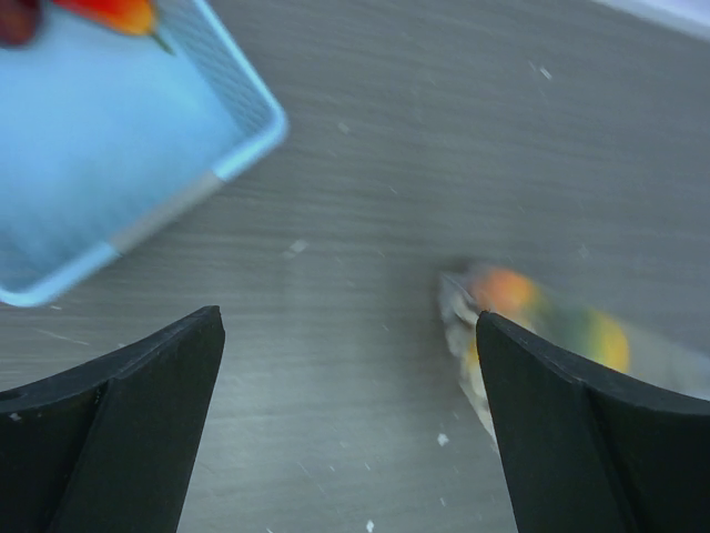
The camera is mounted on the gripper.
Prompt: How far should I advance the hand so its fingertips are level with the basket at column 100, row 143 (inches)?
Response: 8.2

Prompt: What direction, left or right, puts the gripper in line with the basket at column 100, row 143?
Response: left

